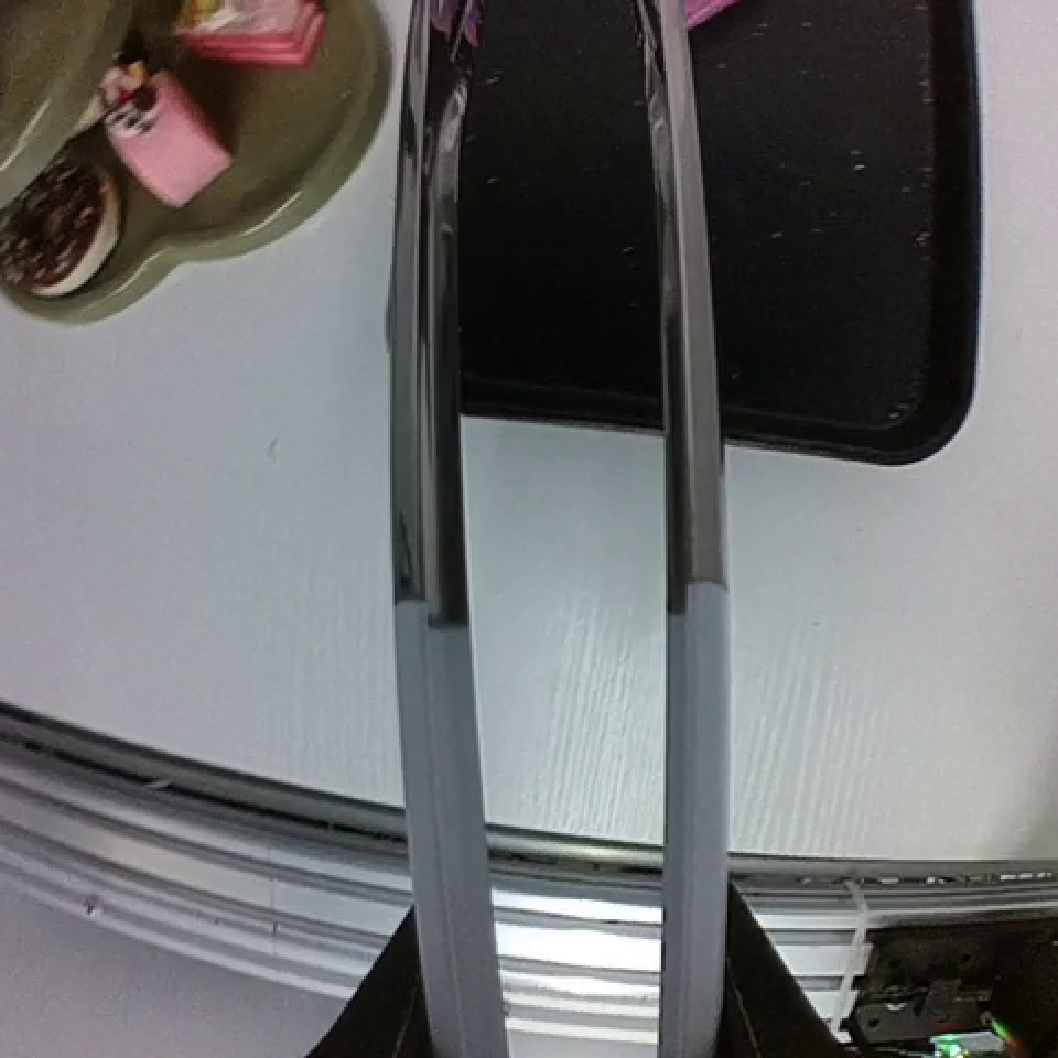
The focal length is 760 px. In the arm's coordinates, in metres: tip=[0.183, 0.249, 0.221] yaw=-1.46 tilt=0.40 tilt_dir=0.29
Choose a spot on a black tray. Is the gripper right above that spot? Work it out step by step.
Black tray: at (836, 104)
Going straight down, the gripper lands at: (618, 614)
Gap right in the image ~ 0.103 m
Gap up in the image ~ 0.228 m
Image right, in the arm's axes = (cos(yaw), sin(yaw)) = (cos(-1.46), sin(-1.46)) = (0.111, -0.994)
Image up, in the arm's axes = (-sin(yaw), cos(yaw)) = (0.994, 0.111)
Move = gap right * image right + gap up * image up = 0.103 * (0.111, -0.994) + 0.228 * (0.994, 0.111) = (0.238, -0.077) m
Target = tip + move = (0.183, 0.249) + (0.238, -0.077) = (0.421, 0.172) m
Distance to move = sqrt(0.238**2 + (-0.077)**2) = 0.250 m
Lined up (within 0.02 m)? 0.250 >= 0.02, so no
